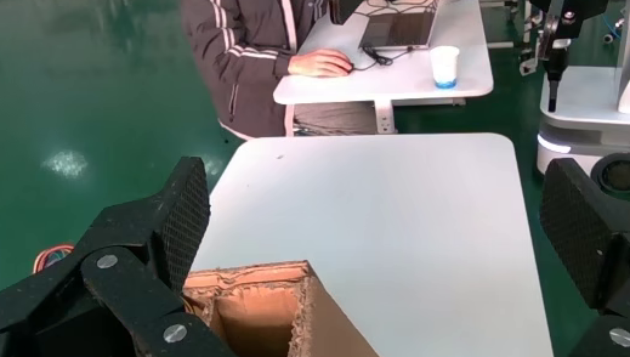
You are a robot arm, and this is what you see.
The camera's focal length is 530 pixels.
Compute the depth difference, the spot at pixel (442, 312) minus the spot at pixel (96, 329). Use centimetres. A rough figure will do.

Roughly 63 cm

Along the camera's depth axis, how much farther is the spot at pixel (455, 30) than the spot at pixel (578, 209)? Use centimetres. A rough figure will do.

Roughly 144 cm

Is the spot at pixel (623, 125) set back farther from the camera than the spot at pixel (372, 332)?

Yep

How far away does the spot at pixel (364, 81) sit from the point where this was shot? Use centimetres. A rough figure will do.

Roughly 144 cm

